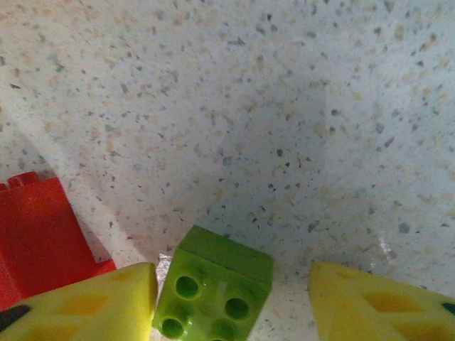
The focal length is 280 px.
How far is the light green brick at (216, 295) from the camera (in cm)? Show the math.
Real size ≈ 3.0 cm
Edge pixels: (167, 276), (259, 312)
Size in the image = √((259 - 167)² + (312 - 276)²) = 99 px
Distance from the camera = focal length × real size / size in the image = 280 × 3.0 / 99 = 8.5 cm
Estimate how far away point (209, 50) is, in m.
0.090
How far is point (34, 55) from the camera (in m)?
0.101
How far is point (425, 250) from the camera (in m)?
0.090
